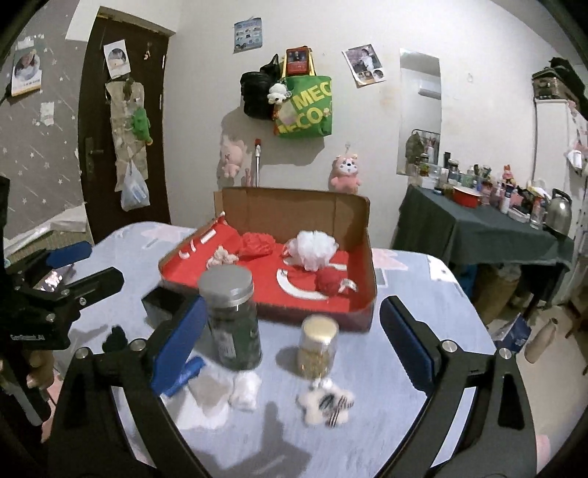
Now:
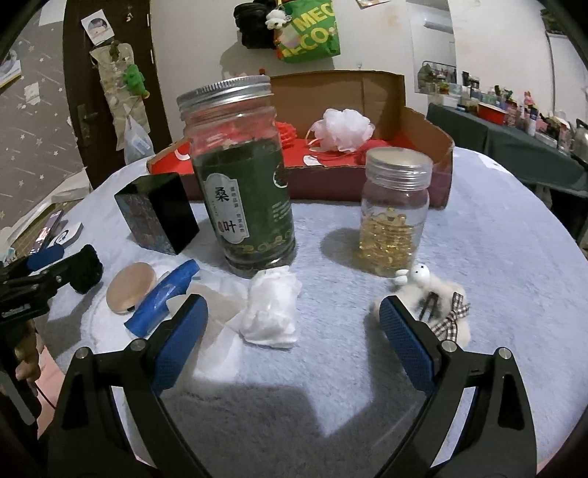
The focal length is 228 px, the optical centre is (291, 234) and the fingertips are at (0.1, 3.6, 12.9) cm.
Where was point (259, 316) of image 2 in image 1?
[239, 396]
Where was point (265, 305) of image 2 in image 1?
[242, 392]
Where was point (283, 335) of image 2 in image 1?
[250, 406]
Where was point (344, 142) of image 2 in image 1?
[310, 262]
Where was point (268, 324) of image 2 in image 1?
[243, 401]
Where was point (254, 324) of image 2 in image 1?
[236, 399]
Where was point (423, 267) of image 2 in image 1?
[328, 381]
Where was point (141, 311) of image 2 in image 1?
[170, 383]
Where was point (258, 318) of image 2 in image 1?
[239, 398]
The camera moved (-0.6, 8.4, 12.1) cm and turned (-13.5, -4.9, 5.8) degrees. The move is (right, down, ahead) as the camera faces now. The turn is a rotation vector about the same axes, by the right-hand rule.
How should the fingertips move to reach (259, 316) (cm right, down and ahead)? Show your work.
In image 1: (239, 396)
Lens distortion: too large to triangulate
Depth ≈ 11.5 cm
Right of the camera ≈ -1.7 cm
Down from the camera ≈ 4.4 cm
Offset = (right, down, depth) - fingertips = (-1.7, 4.4, 11.5) - (0.1, 3.6, 12.9) = (-1.8, 0.8, -1.4) cm
Between the fingers? yes
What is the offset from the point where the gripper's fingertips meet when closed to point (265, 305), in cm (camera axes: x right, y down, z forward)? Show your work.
In image 1: (242, 392)
Lens distortion: too large to triangulate
Depth ≈ 12.0 cm
Right of the camera = (x - centre x) * depth / focal length = (265 - 291) * 12.0 / 228 = -1.4 cm
Down from the camera = (y - centre y) * depth / focal length = (305 - 234) * 12.0 / 228 = 3.7 cm
Offset = (right, down, depth) - fingertips = (-1.4, 3.7, 12.0) - (0.1, 3.6, 12.9) = (-1.5, 0.1, -0.9) cm
Between the fingers? yes
